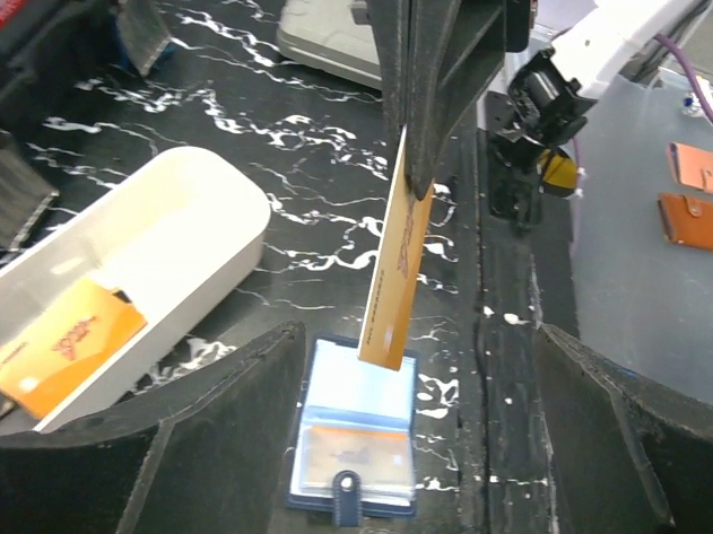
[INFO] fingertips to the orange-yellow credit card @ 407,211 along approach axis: 5.1 centimeters
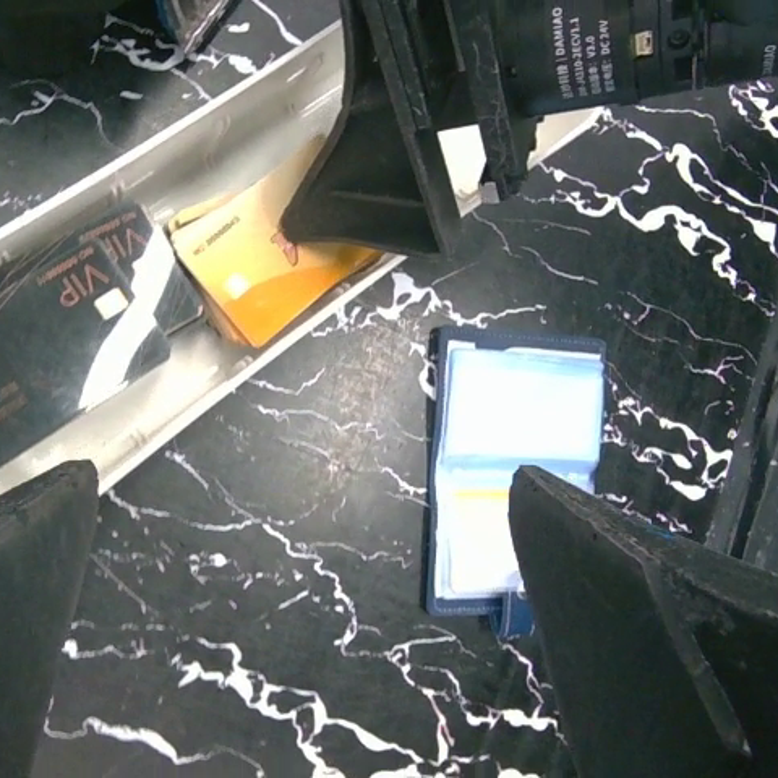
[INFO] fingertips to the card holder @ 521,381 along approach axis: 17.2 centimeters
